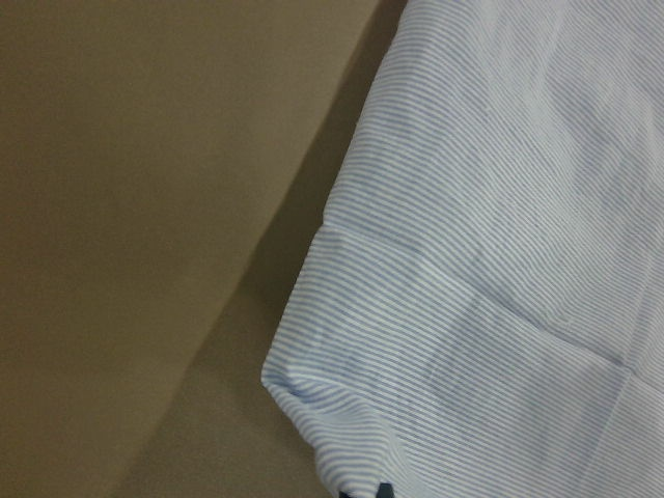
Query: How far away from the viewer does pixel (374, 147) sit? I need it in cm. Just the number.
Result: 19.7
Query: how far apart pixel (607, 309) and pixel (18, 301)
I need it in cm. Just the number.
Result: 28.2
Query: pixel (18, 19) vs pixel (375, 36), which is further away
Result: pixel (375, 36)
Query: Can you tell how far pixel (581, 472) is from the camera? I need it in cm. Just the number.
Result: 26.7
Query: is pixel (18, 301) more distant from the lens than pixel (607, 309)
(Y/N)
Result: N
